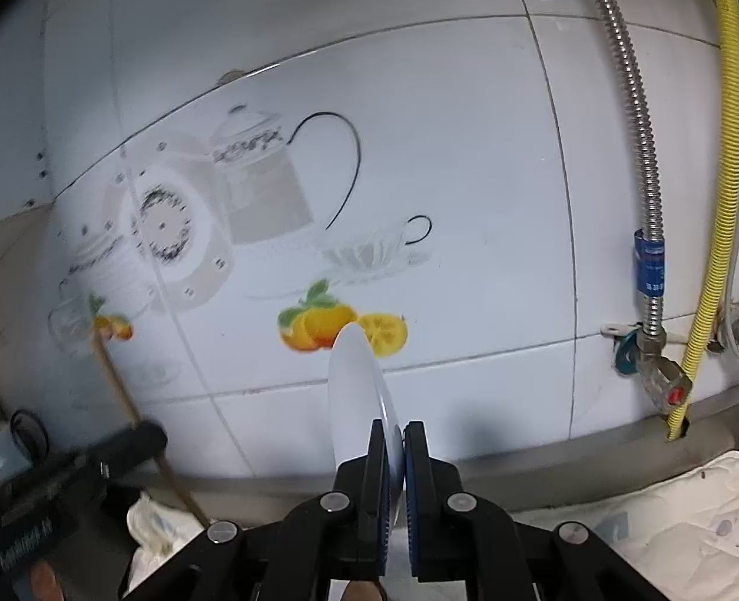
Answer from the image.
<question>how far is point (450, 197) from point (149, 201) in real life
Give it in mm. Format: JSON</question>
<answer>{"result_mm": 239}</answer>
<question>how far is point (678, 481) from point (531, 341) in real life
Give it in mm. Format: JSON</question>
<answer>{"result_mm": 258}</answer>
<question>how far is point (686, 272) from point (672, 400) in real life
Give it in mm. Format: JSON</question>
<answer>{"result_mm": 115}</answer>
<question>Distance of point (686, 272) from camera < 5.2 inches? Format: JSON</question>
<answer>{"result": false}</answer>
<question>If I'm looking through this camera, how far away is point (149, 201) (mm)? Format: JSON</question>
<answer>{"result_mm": 255}</answer>
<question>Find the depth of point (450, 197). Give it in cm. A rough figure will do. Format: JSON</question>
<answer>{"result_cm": 23}</answer>
